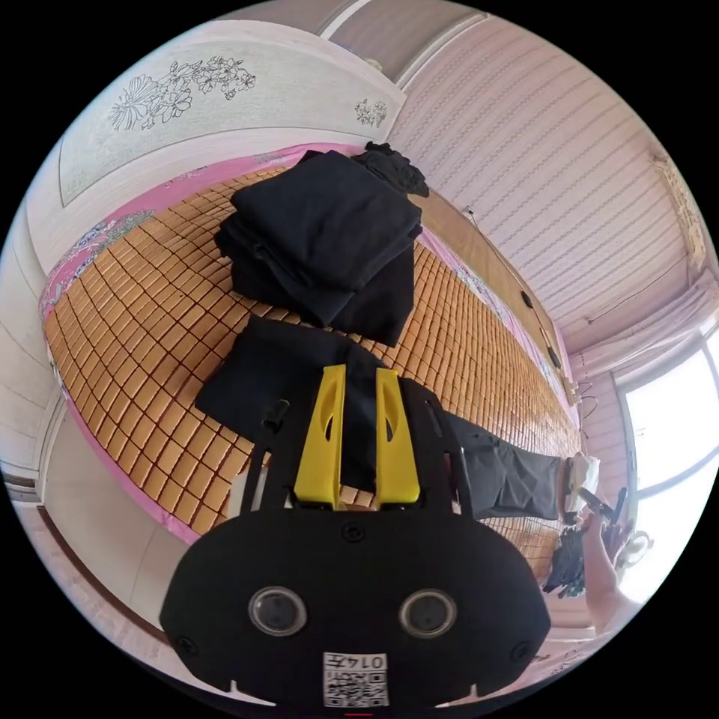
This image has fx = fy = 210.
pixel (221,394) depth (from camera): 22 cm
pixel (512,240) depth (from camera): 120 cm
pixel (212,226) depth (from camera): 29 cm
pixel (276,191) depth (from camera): 18 cm
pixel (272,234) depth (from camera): 18 cm
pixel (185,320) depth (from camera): 23 cm
